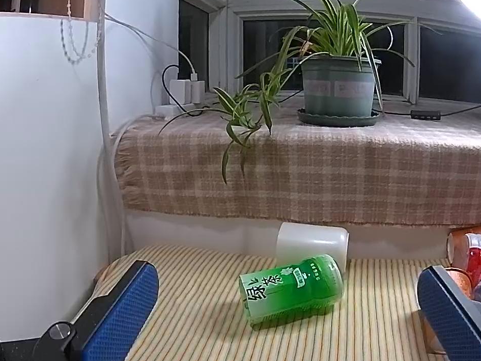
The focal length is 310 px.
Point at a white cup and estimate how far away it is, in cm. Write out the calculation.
Location: (312, 245)
Opposite edges: (276, 243), (347, 251)
Size in pixels = √((347 − 276)² + (251 − 243)²) = 71 px
Physical size ≈ 9.6 cm
Distance from the camera = focal length × physical size / size in pixels = 310 × 9.6 / 71 = 41.9 cm
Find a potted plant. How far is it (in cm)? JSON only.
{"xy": [338, 84], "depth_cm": 49.8}
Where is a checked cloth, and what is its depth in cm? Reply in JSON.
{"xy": [360, 171], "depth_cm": 43.9}
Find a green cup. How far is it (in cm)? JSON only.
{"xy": [291, 292], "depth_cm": 33.5}
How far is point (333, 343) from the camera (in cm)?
31.3
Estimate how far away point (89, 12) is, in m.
0.36
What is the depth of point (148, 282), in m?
0.10
